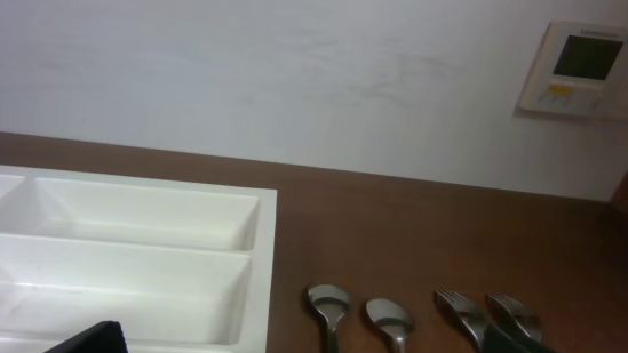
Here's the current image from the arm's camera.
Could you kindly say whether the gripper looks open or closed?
The gripper looks open, with its dark fingertips far apart at the bottom of the view.
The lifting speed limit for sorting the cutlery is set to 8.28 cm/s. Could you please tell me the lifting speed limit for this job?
8.28 cm/s
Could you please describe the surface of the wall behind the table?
The wall is pale and mostly plain, with some faint smudges or uneven patches.
2.5 in: is the wall control panel at 585,66 wider than that? (yes/no)
Yes.
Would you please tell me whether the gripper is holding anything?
No, the gripper does not appear to be holding anything.
